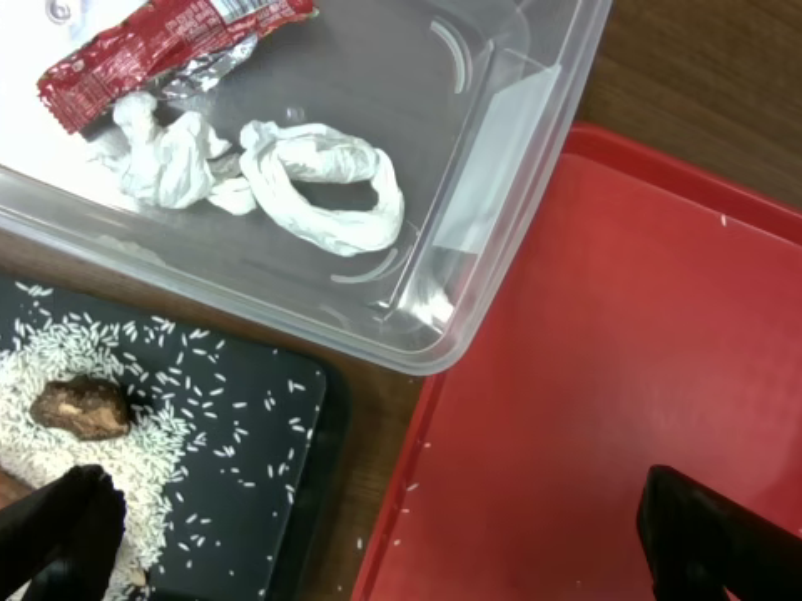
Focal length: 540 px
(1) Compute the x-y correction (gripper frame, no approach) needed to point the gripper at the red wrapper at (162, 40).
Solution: left: 10.4 centimetres; up: 7.1 centimetres
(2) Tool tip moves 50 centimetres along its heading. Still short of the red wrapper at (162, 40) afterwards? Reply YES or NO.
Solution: NO
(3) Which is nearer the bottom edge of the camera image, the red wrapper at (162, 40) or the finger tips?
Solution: the finger tips
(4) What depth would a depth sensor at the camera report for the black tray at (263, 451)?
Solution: 29.6 centimetres
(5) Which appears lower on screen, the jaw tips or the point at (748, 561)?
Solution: the point at (748, 561)
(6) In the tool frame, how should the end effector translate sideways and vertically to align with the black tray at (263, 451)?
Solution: left: 6.7 centimetres; down: 13.1 centimetres
